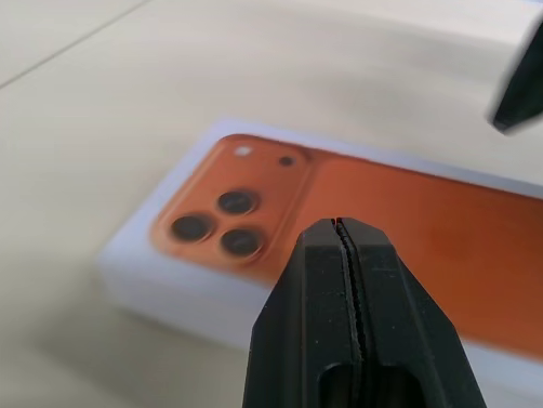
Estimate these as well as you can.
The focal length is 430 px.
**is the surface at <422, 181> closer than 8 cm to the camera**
No

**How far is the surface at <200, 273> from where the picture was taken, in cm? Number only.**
12.6

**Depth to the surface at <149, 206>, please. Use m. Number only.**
0.149

